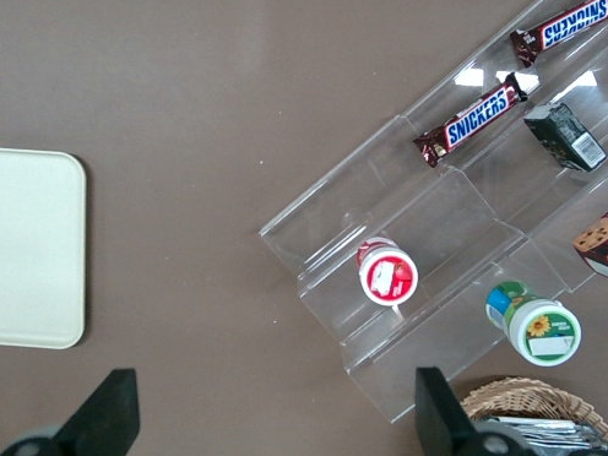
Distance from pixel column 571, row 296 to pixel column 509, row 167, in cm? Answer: Approximately 17.9 cm.
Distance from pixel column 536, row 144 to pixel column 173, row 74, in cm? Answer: Approximately 44.8 cm.
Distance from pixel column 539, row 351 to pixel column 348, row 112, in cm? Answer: Approximately 34.1 cm.
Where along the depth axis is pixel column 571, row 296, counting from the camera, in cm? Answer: Approximately 60.6 cm.
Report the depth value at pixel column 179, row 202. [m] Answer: Approximately 0.618 m.
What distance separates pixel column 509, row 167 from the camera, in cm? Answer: Approximately 58.5 cm.
